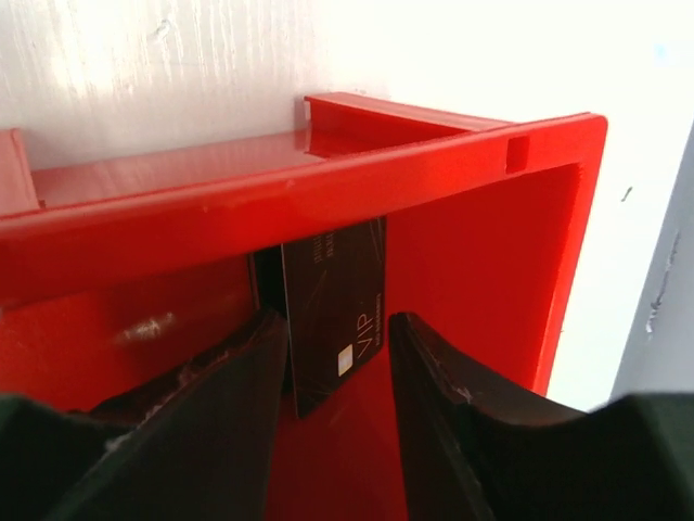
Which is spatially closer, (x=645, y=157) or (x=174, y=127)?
(x=174, y=127)

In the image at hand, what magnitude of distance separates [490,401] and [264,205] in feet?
0.150

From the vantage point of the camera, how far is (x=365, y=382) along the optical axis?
18.5 centimetres

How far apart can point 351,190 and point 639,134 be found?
288mm

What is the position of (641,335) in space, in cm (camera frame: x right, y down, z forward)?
(27.0, 6.9, 42.7)

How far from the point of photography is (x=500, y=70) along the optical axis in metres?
0.195

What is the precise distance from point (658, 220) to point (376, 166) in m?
0.366

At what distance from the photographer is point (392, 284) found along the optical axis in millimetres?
177

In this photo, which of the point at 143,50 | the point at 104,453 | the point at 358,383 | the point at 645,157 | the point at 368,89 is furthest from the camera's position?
the point at 645,157

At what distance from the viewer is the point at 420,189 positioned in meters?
0.079

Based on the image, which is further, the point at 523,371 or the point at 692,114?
the point at 692,114

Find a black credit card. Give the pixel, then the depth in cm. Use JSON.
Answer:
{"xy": [333, 277], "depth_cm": 15.8}

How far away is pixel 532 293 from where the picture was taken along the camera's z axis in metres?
0.127

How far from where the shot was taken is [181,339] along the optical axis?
0.149 meters

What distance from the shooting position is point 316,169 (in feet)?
0.220

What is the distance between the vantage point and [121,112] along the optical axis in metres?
0.120

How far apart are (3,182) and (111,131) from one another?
2.16 inches

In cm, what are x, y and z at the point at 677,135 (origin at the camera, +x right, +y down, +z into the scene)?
(22.6, -8.6, 31.7)
